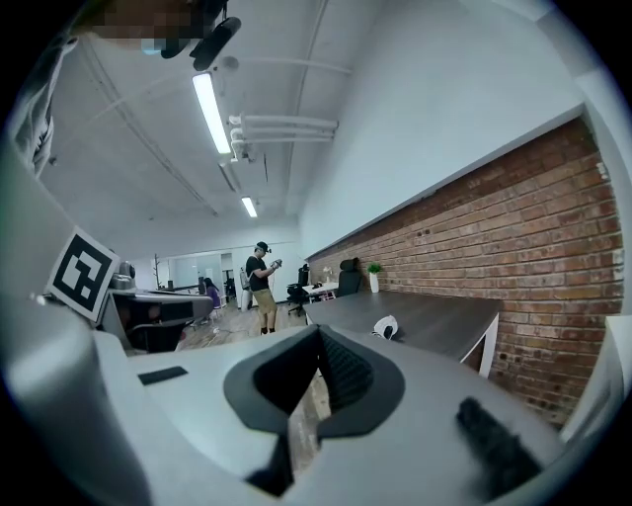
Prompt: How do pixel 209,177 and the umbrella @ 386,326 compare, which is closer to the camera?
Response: the umbrella @ 386,326

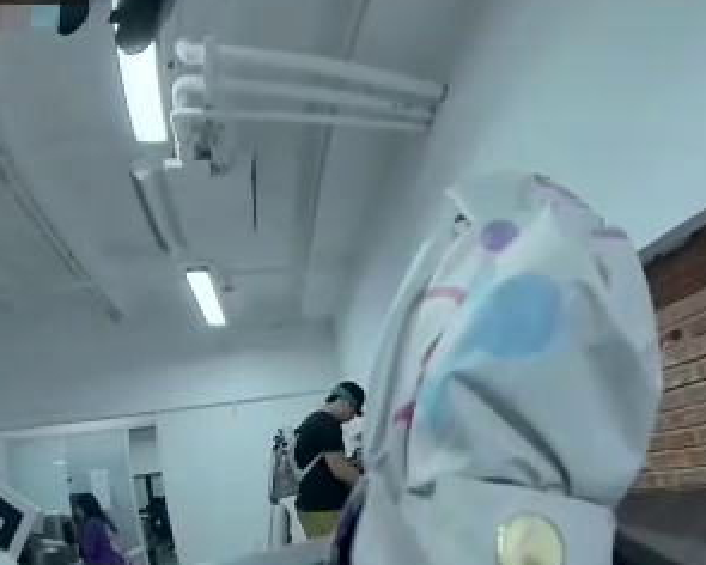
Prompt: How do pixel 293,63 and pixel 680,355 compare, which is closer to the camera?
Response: pixel 680,355

